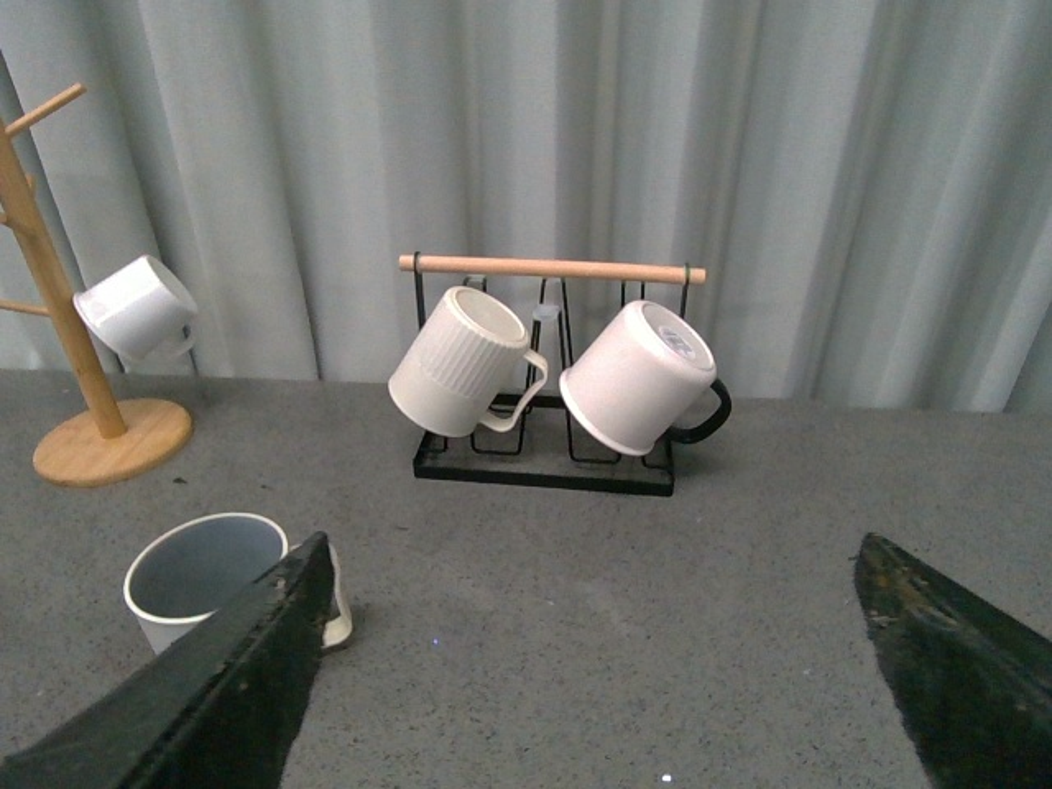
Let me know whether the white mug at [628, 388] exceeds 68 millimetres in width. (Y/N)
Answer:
Y
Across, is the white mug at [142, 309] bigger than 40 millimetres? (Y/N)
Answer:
Y
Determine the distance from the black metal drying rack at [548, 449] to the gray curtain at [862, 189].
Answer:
roughly 385 millimetres
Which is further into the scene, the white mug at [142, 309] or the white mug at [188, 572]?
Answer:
the white mug at [142, 309]
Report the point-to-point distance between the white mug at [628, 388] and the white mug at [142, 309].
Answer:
roughly 406 millimetres
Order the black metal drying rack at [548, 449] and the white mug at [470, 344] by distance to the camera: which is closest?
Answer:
the white mug
